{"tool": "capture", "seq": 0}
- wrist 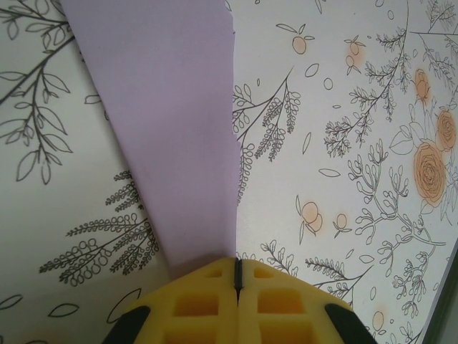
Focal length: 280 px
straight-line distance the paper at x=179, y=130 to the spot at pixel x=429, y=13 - 0.207 meters
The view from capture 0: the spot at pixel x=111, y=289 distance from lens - 0.077 meters
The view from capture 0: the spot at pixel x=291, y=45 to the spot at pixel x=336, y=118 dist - 0.039 meters
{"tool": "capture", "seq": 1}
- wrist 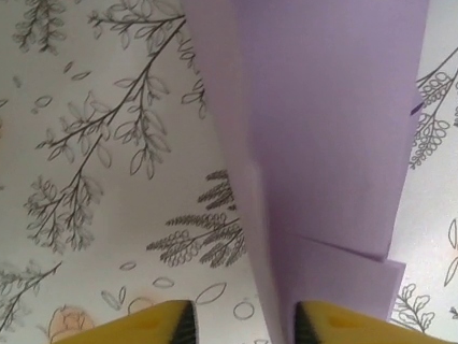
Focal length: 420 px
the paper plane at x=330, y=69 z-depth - 0.112 meters
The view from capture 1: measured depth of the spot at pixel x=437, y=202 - 0.115 meters
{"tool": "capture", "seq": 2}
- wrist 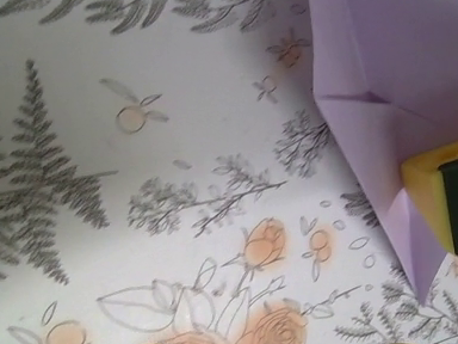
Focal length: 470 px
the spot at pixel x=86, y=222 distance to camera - 0.138 meters
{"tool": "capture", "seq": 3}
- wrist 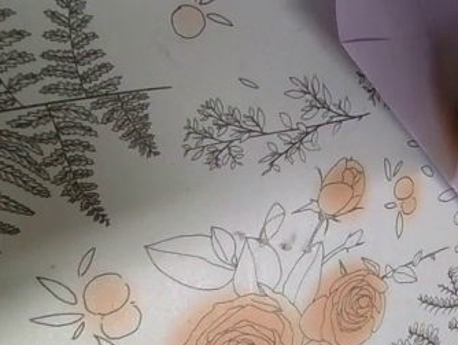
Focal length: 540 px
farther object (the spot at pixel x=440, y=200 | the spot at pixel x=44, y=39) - the spot at pixel x=440, y=200
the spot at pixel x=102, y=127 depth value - 0.124 meters
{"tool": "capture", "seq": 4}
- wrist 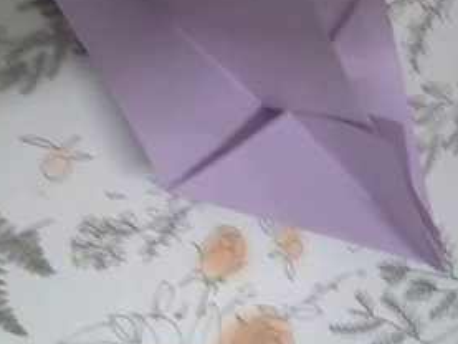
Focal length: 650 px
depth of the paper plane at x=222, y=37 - 0.218 meters
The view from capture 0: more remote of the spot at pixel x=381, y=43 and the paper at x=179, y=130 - the spot at pixel x=381, y=43
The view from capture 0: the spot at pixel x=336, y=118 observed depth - 0.132 meters
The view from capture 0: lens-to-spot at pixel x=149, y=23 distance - 0.086 meters
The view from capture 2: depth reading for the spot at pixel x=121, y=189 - 0.143 meters
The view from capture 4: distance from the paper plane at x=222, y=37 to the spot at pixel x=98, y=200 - 0.069 meters
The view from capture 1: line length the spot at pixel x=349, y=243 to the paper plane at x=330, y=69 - 0.050 meters
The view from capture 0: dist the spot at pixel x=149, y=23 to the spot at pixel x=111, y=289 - 0.080 meters
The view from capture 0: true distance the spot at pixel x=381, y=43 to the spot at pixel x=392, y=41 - 0.012 meters
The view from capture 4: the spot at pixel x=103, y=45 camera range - 0.208 meters
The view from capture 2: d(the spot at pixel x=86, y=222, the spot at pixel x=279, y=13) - 0.098 meters
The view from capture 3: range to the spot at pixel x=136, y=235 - 0.130 meters
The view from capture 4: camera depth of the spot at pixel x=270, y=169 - 0.237 meters
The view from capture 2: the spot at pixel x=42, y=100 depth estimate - 0.131 meters
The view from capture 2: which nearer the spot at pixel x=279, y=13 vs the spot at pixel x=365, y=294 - the spot at pixel x=279, y=13
